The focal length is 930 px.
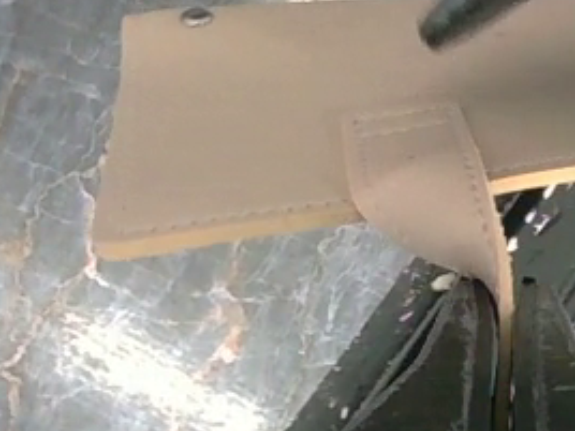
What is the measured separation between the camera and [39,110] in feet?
1.207

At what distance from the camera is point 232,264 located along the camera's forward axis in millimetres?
400

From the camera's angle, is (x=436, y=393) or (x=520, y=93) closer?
(x=436, y=393)

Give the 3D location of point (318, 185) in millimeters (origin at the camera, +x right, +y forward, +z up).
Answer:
(6, 157, 5)

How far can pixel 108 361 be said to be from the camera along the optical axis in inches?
15.60

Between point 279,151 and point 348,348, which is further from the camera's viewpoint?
point 348,348

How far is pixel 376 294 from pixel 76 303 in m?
0.122

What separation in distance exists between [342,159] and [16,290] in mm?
246

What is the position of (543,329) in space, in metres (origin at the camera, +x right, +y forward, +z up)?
(0.032, 0.113, -0.014)

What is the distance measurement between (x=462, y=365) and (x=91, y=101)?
29.1 centimetres

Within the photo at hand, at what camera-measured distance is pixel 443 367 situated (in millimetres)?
102

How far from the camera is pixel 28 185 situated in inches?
14.70

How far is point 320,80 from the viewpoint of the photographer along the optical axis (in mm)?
186

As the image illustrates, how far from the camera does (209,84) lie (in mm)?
188

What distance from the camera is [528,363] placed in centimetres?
10.2

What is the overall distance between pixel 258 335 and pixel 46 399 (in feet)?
0.273

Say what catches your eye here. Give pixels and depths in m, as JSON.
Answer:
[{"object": "card holder", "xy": [303, 110], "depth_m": 0.177}]

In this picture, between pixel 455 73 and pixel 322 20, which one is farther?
pixel 322 20
